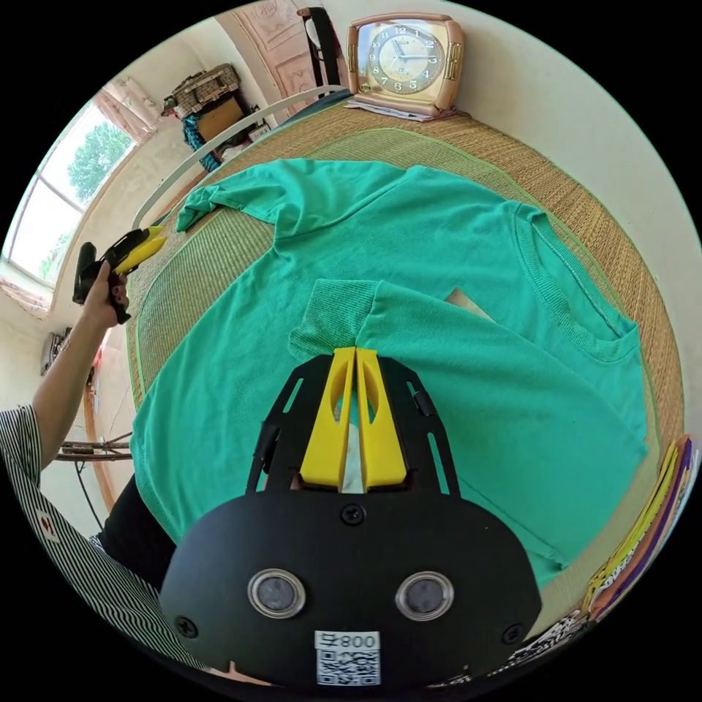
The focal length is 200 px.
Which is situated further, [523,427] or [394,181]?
[394,181]

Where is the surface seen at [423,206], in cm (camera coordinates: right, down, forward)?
(9.2, -19.7, 21.7)

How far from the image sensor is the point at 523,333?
0.172 metres

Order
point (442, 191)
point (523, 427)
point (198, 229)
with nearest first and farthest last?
point (523, 427), point (442, 191), point (198, 229)

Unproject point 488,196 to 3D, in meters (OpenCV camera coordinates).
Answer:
(0.192, -0.230, 0.200)

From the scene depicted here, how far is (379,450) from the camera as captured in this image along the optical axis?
0.218ft

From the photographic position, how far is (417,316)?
0.610 ft

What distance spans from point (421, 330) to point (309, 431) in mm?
149

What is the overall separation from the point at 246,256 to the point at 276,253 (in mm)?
65

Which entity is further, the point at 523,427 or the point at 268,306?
the point at 268,306

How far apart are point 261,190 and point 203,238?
0.153 meters

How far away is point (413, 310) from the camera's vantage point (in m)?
0.185

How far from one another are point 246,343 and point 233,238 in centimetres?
21.0

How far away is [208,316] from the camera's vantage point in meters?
0.249

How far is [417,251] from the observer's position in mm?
211

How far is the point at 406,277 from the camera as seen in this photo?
0.208 m

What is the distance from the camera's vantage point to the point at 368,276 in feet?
0.712

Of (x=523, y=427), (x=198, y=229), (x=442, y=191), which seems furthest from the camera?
(x=198, y=229)

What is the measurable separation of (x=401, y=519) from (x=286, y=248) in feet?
0.959

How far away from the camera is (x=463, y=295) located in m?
0.193

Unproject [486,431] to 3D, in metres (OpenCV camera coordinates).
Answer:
(0.127, 0.071, 0.165)

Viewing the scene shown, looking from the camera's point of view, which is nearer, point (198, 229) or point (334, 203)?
point (334, 203)

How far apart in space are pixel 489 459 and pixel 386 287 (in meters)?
0.196
